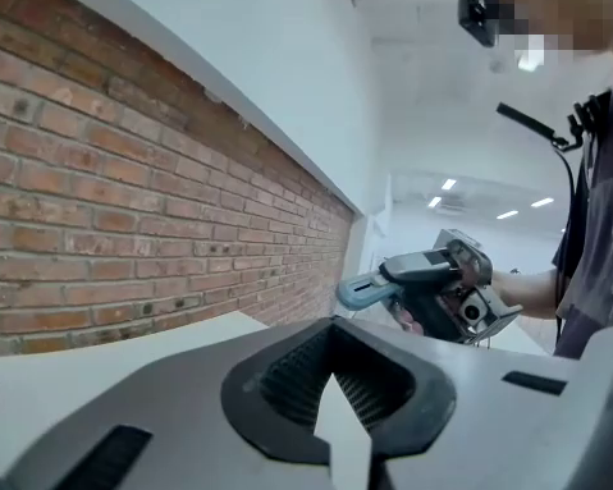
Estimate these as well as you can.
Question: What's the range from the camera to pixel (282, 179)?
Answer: Approximately 900 millimetres.

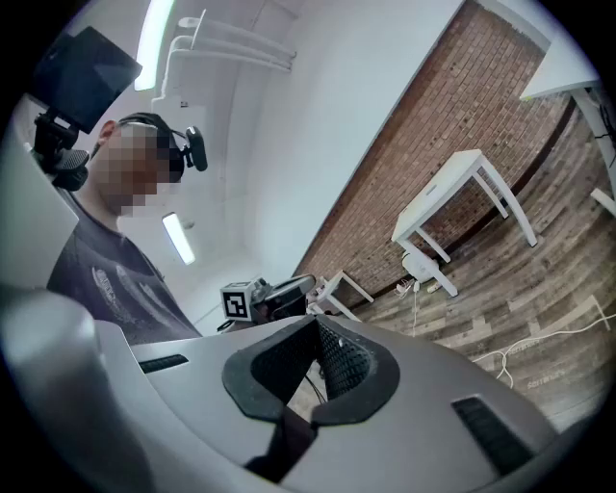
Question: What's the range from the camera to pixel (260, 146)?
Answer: Approximately 1917 millimetres.

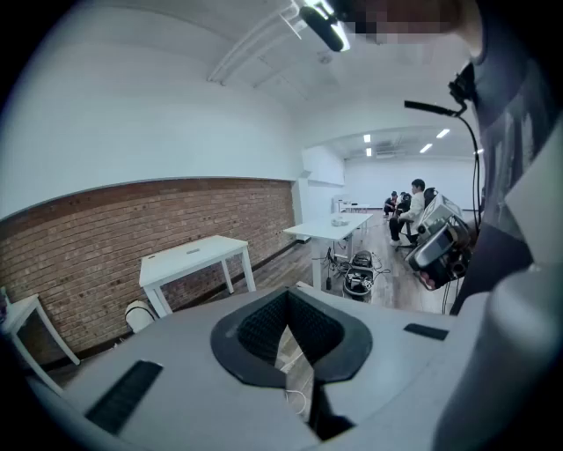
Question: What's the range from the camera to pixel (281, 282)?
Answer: Approximately 1672 millimetres.

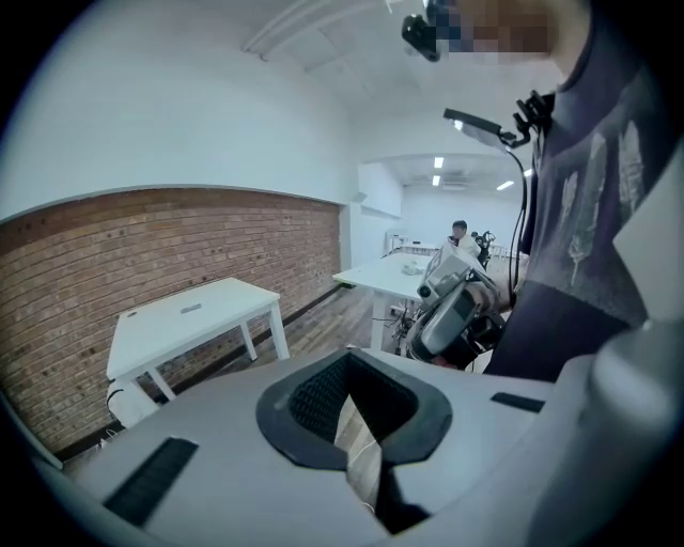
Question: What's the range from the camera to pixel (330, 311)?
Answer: Approximately 2075 millimetres.

